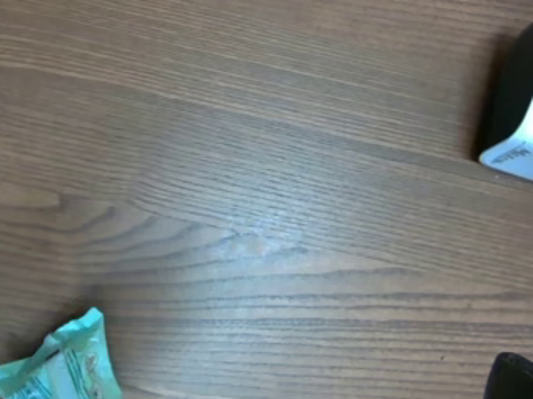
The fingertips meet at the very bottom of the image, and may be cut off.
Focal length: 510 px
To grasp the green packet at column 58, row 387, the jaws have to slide left.
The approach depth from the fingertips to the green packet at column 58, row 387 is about sixteen centimetres.
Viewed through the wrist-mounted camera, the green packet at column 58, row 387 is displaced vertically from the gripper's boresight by seventeen centimetres down.
